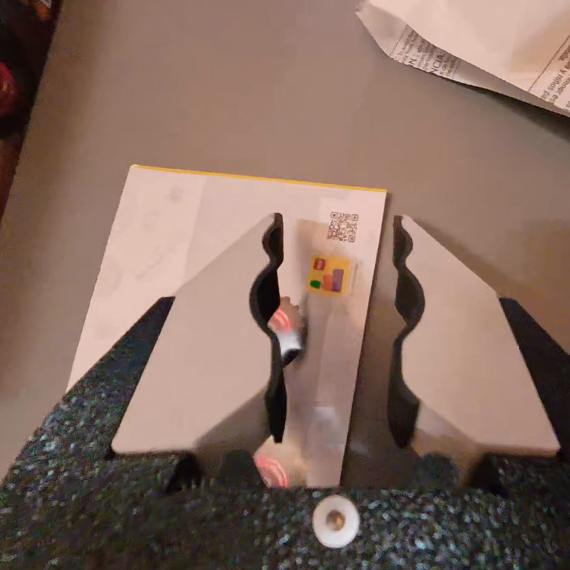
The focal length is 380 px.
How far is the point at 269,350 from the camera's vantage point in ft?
0.270

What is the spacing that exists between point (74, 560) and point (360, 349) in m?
0.115

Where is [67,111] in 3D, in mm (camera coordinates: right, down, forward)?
(-113, -95, 217)

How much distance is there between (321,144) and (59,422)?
0.466 ft

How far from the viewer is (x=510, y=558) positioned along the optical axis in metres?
0.046

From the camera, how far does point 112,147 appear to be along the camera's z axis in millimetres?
205

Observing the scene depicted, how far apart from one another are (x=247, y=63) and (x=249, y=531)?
7.75 inches

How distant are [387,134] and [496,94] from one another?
0.163 feet

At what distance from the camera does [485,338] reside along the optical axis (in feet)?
0.257

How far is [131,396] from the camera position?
3.02 inches

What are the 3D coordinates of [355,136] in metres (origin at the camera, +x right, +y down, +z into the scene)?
(0.033, -0.068, 0.166)

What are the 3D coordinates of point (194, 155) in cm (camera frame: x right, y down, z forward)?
(-4.2, -6.4, 19.0)

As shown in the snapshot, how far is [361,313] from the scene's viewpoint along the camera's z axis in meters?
0.156

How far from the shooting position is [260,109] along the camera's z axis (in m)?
0.182

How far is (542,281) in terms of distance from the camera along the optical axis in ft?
0.444

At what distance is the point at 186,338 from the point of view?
0.088 m

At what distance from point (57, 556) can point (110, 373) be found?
3.1 centimetres
